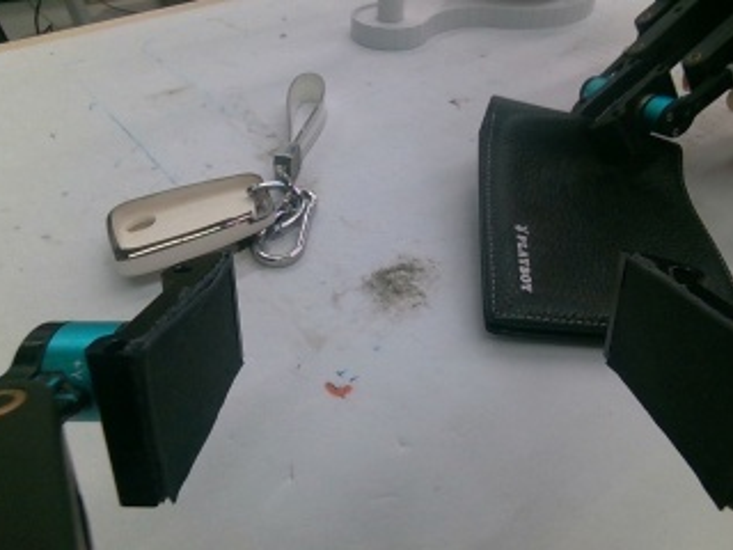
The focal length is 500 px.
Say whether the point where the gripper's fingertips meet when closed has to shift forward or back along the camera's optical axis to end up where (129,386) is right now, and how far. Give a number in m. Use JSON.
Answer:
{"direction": "back", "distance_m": 0.045}

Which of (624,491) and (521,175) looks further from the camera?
(521,175)

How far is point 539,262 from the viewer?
192 mm

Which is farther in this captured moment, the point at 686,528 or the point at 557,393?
the point at 557,393

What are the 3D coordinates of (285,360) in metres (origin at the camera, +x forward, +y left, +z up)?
(0.177, 0.029, -0.030)

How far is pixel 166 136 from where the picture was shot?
0.917 ft

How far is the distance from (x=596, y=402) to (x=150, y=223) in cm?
18.7

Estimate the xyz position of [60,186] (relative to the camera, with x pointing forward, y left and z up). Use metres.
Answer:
(0.247, 0.150, 0.043)

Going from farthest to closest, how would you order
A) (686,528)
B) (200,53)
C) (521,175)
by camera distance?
(200,53), (521,175), (686,528)

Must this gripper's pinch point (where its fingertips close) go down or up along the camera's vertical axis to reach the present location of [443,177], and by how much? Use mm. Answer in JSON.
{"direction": "up", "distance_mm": 57}

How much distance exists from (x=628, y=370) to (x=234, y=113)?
26.5cm

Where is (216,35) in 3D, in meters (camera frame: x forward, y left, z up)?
(0.376, 0.113, 0.181)

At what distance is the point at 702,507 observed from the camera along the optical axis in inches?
5.62

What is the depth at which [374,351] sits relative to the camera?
181 mm

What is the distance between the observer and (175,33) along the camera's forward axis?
0.38 metres

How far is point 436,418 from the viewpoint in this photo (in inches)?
6.39

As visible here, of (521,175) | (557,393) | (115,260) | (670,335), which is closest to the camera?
(670,335)

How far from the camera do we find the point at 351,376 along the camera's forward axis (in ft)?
0.57

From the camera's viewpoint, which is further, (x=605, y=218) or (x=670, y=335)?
(x=605, y=218)

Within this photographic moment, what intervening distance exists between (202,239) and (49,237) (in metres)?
0.08

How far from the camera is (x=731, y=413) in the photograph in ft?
0.23

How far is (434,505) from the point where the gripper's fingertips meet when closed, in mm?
67

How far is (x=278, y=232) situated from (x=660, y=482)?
0.17m

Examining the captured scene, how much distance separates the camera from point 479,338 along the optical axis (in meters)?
0.18

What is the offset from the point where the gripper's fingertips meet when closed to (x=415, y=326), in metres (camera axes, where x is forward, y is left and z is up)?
(0.075, -0.006, -0.012)

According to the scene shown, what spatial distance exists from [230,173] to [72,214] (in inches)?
2.93

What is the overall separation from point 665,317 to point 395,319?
0.11 meters
